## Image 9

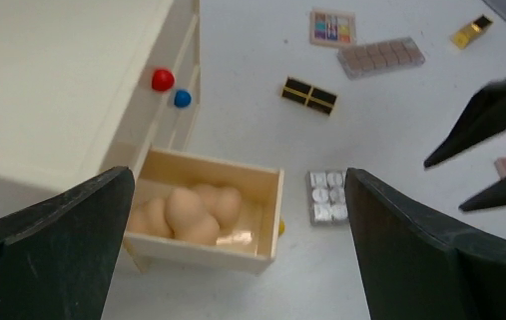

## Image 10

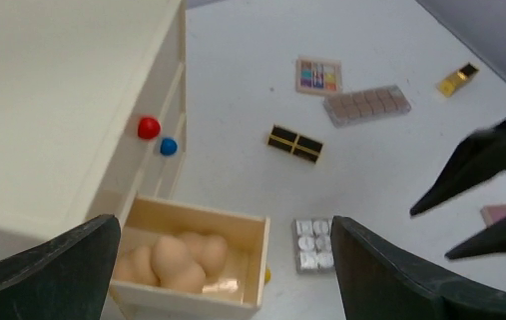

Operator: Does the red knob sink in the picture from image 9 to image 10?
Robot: yes
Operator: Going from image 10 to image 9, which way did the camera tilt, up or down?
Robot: down
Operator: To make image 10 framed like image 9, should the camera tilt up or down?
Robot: down
